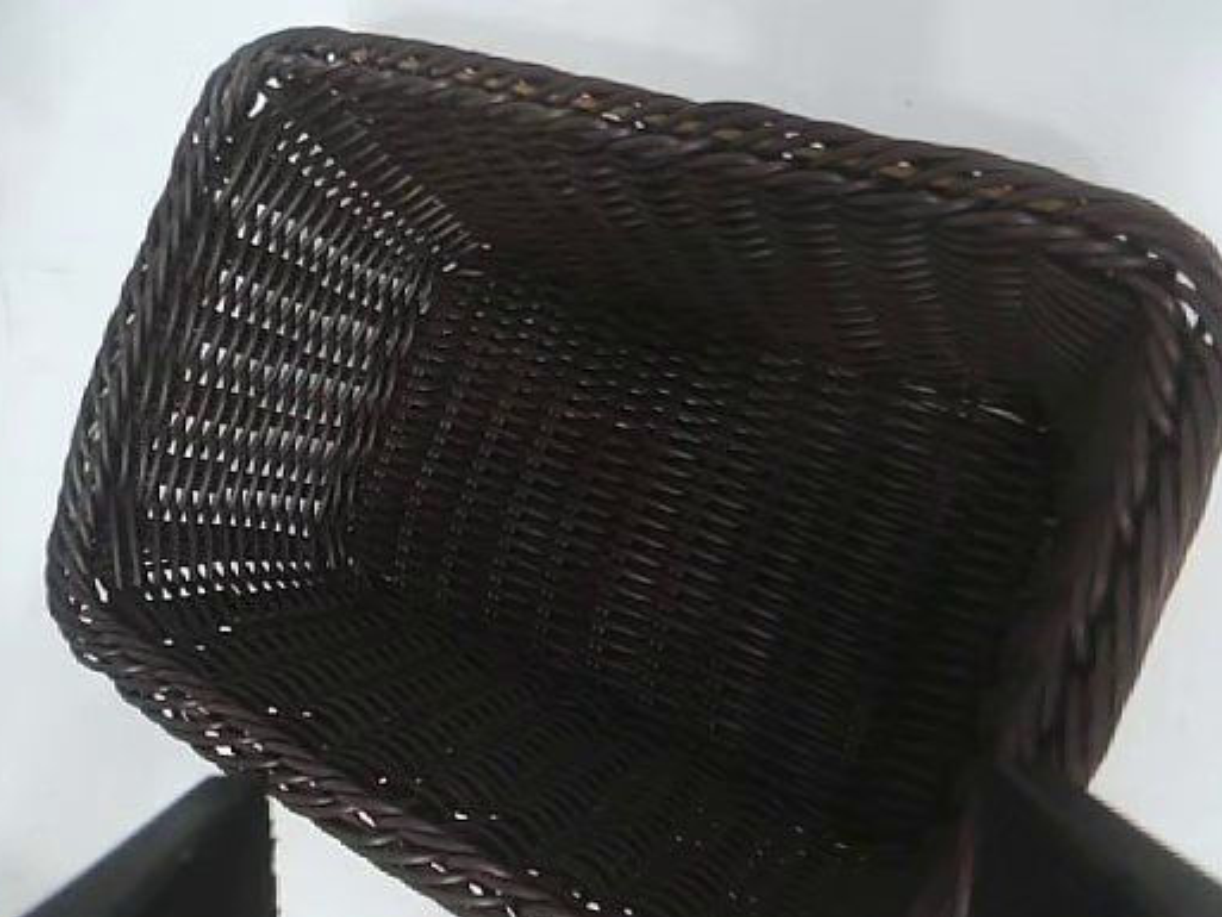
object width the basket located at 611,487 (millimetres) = 192
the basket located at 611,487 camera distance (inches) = 15.0
